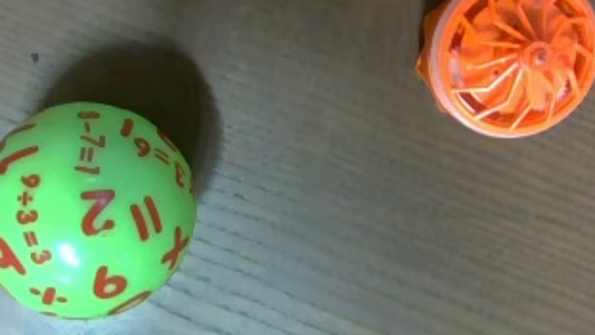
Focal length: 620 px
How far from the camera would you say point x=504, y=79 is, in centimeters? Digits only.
19.8
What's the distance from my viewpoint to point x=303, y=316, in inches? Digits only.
9.5
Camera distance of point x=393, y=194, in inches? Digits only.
9.1
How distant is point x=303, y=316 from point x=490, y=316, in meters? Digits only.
0.071
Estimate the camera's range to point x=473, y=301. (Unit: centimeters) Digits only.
24.6
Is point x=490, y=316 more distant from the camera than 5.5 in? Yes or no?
yes
